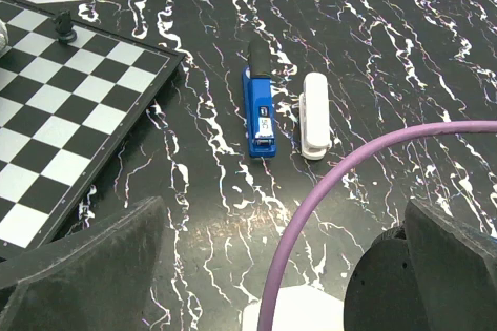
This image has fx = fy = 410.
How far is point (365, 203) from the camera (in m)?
0.483
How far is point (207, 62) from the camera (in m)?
0.576
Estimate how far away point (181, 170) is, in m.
0.470
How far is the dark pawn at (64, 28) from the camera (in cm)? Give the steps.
True size ≈ 3.6 cm
Edges: (61, 14), (68, 43)
Size in the image = √((68 - 61)² + (43 - 14)²) = 30 px
Depth = focal length × true size / size in the image = 410 × 3.6 / 30 = 49.2 cm
